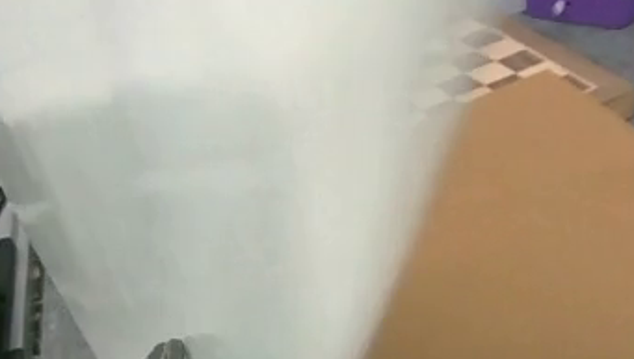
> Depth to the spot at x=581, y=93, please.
69.2 centimetres
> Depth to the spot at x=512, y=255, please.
56.4 centimetres
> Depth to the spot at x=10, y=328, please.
60.8 centimetres
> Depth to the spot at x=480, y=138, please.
66.9 centimetres
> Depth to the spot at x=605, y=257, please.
55.8 centimetres
